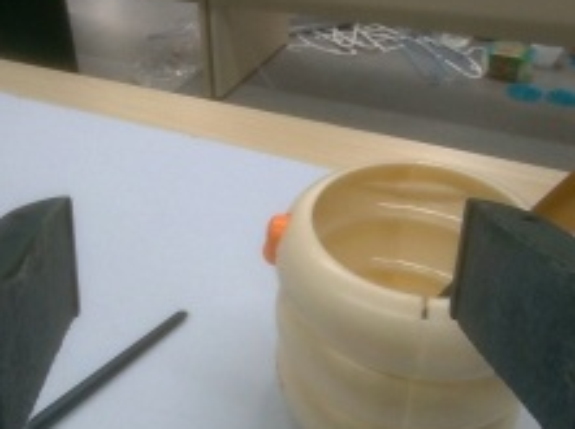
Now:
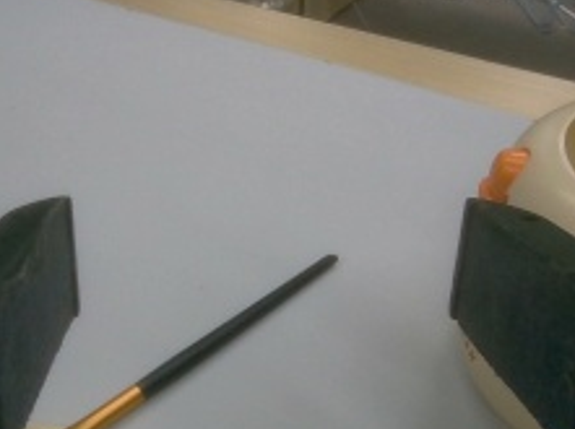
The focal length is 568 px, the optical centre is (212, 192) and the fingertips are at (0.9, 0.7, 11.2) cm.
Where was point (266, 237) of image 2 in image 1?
[127, 301]
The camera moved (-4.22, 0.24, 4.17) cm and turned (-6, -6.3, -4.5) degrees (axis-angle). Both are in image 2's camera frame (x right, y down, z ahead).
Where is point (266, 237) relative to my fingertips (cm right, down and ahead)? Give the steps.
In image 1: (127, 301)
Lens distortion: small
Corrected for the turn = (127, 301) rotated by (6, 6.3, 4.5) degrees = (185, 235)
Parallax in x = 185 − 266 = -81 px
Pixels from centre = 185 − 212 = -27 px
Depth = (focal length × move right − pixels from centre × move ahead) ÷ parallax = (568 × (-4.22) − (-27) × 4.17) ÷ (-81) = (-2396.96 − (-112.59)) ÷ (-81) = -2284.37 ÷ (-81) = 28.2 cm
Right of the camera = (x − centre x) × depth ÷ focal length = (266 − 212) × 28.2 ÷ 568 = 2.7 cm
Down from the camera = (y − centre y) × depth ÷ focal length = (237 − 192) × 28.2 ÷ 568 = 2.2 cm
Offset = (right, down, depth) − fingertips = (2.7, 2.2, 28.2) − (0.9, 0.7, 11.2) = (1.8, 1.5, 17.0) cm
Would the fingertips close on that exact spot? no
